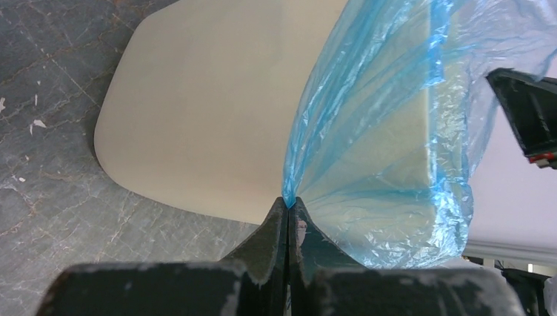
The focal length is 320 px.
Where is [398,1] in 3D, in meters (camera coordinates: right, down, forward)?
(0.054, -0.070, 0.141)

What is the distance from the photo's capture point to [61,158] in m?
0.254

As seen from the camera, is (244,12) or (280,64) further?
(244,12)

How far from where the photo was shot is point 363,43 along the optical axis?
145mm

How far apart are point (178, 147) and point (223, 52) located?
2.84 inches

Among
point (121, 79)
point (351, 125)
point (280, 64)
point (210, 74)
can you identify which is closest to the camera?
point (351, 125)

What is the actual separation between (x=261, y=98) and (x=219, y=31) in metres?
0.076

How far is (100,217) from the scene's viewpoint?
27.9 cm

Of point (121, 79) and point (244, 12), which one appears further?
point (121, 79)

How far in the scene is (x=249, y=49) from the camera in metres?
0.208

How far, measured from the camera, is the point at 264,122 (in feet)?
0.610

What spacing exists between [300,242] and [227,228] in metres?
0.336

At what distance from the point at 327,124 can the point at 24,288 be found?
0.811ft

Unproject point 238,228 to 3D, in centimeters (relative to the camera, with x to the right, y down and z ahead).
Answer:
(-5.2, 9.4, 42.9)

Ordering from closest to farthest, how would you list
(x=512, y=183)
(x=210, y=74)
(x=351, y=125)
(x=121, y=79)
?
(x=351, y=125)
(x=210, y=74)
(x=121, y=79)
(x=512, y=183)

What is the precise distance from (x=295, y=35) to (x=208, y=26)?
86 millimetres

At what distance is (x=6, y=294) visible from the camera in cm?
22.6

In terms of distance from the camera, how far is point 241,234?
0.433 metres

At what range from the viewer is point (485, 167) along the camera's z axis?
0.702m

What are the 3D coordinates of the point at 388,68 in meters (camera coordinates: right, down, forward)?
(0.050, -0.041, 0.143)

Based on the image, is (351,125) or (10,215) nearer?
(351,125)

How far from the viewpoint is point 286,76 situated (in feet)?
0.607

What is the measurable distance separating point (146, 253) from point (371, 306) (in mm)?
325
